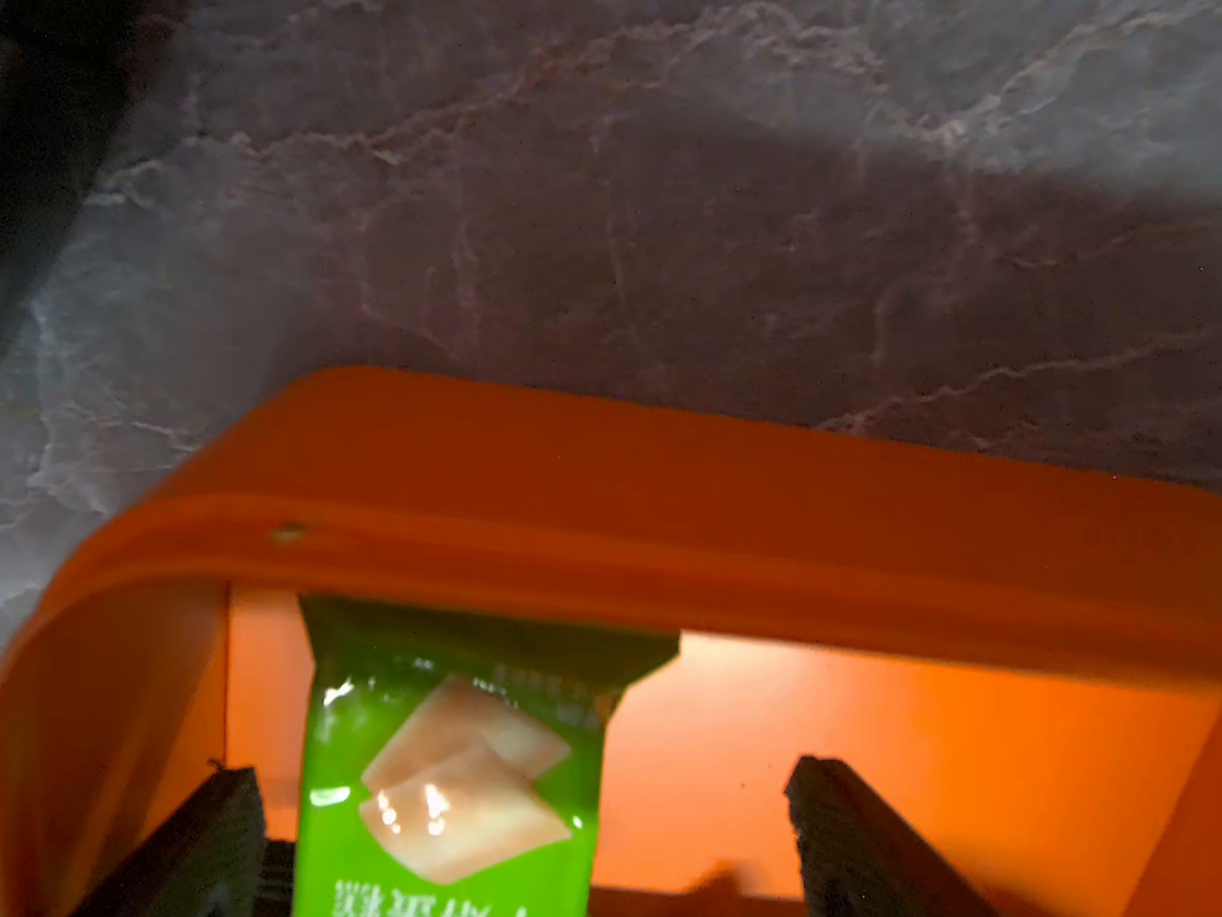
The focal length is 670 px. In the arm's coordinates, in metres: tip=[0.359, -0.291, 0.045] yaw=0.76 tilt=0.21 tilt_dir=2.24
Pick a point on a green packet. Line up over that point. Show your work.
Green packet: at (447, 837)
Spot straight below the gripper: (530, 797)
Gap right in the image ~ -0.011 m
Gap up in the image ~ -0.003 m
Image right, in the arm's axes = (cos(yaw), sin(yaw)) = (cos(0.76), sin(0.76)) = (0.725, 0.689)
Image up, in the arm's axes = (-sin(yaw), cos(yaw)) = (-0.689, 0.725)
Move = gap right * image right + gap up * image up = -0.011 * (0.725, 0.689) + (-0.003) * (-0.689, 0.725) = (-0.006, -0.010) m
Goal = tip + move = (0.359, -0.291) + (-0.006, -0.010) = (0.353, -0.301) m
Length of the move = sqrt((-0.006)**2 + (-0.010)**2) = 0.012 m
Lined up to begin with (within 0.02 m)? 0.012 < 0.02, so yes
